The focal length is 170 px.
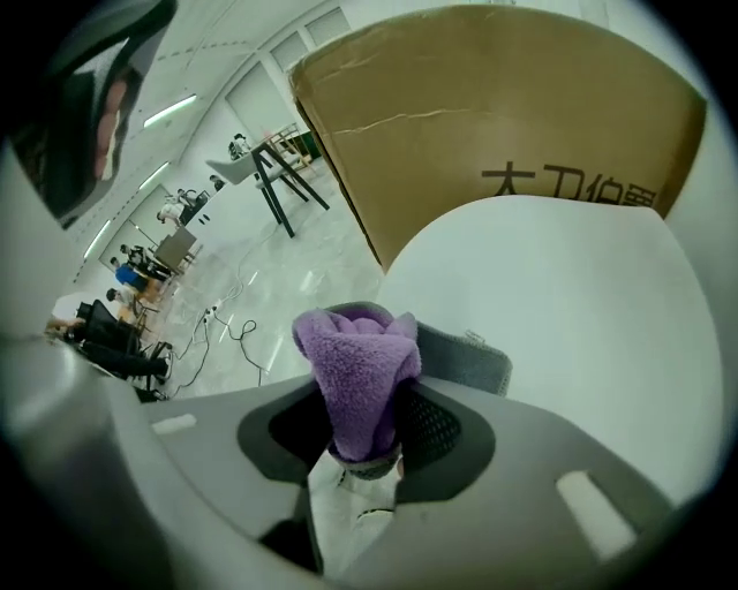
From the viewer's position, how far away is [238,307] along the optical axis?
3.375 ft

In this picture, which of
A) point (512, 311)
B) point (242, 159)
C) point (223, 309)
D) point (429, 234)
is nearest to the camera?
point (512, 311)

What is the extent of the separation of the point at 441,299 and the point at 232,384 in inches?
43.34

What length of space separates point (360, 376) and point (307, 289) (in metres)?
0.87

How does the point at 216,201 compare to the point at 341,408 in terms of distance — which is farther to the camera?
the point at 216,201

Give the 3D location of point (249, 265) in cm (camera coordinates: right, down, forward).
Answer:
(-98.0, -17.5, 127.6)

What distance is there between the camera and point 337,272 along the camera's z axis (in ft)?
2.87

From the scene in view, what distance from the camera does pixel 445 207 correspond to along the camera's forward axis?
0.26 meters

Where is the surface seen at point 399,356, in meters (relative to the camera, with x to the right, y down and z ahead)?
(0.015, 0.034, 0.080)

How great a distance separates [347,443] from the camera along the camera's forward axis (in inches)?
3.06

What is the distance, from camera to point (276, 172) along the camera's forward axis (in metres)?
1.00

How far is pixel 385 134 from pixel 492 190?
0.570 ft

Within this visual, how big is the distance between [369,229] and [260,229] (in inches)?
69.56

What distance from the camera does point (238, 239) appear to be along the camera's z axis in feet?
5.53

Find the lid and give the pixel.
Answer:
(555,310)

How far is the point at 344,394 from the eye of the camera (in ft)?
0.24

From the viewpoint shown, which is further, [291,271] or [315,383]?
[291,271]

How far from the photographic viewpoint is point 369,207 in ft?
1.00
